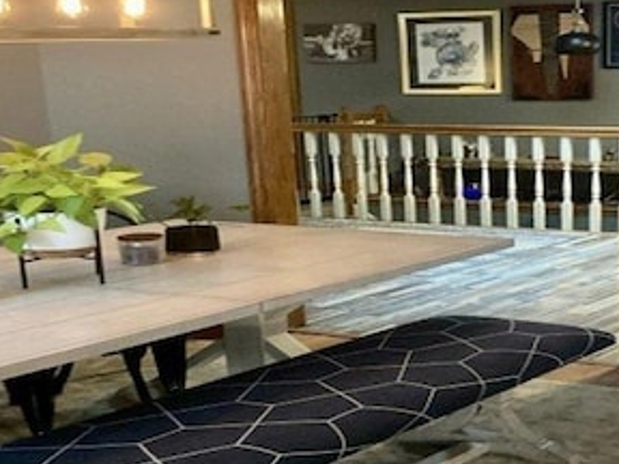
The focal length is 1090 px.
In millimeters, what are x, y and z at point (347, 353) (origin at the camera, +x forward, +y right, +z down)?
(3361, 118, 376)

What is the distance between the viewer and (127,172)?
3.31m

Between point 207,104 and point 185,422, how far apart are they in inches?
109

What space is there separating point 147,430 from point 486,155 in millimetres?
5849

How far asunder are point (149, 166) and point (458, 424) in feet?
8.09

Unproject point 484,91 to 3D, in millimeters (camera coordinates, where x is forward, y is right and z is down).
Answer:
(10745, 1751, -1407)

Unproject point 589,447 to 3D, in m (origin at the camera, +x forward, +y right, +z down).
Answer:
(3.63, 0.95, 0.73)

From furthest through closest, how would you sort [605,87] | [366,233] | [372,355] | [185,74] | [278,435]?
[605,87], [185,74], [366,233], [372,355], [278,435]

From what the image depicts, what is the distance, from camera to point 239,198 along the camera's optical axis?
530cm

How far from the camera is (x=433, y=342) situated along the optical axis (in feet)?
11.2

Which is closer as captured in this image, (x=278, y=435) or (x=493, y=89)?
(x=278, y=435)

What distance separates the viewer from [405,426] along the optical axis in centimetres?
285

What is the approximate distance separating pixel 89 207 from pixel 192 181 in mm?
2216

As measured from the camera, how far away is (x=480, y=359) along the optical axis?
3.21 meters

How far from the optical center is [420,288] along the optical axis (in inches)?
247

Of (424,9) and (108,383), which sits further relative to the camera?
(424,9)

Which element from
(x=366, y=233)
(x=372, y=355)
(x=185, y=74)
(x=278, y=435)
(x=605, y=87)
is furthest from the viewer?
(x=605, y=87)

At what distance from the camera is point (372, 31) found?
36.1 ft

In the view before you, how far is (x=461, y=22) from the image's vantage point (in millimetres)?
10638

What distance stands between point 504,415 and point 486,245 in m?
0.58

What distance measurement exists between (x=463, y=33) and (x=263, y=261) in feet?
25.1

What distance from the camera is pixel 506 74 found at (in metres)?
10.6
